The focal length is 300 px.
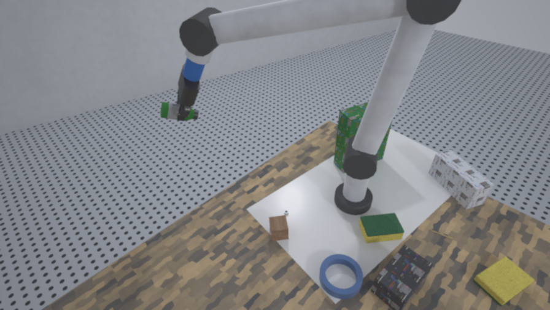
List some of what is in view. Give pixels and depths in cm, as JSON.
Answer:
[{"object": "sponge", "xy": [503, 280], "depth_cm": 69.7}, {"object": "cube", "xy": [278, 227], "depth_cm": 80.6}, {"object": "box", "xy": [401, 278], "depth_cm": 67.2}]

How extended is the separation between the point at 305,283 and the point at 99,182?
219.4cm

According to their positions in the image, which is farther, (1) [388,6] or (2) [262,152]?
(2) [262,152]

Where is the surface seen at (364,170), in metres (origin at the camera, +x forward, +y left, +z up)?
(0.776, -0.231, -0.039)

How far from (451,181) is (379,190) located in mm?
212

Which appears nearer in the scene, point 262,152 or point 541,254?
point 541,254

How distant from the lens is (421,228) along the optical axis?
843mm

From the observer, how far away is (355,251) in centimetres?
79.7

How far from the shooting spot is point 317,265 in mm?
770

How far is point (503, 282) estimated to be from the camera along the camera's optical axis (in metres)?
0.694

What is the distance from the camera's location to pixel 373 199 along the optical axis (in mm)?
929

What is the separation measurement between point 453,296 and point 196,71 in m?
0.820

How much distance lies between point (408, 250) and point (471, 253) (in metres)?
0.198

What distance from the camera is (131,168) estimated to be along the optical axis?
8.169ft

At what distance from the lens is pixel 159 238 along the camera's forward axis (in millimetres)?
852

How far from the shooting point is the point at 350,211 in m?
0.876

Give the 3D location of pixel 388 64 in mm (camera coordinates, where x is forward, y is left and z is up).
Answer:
(619, -232, 184)

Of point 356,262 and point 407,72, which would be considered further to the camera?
point 356,262
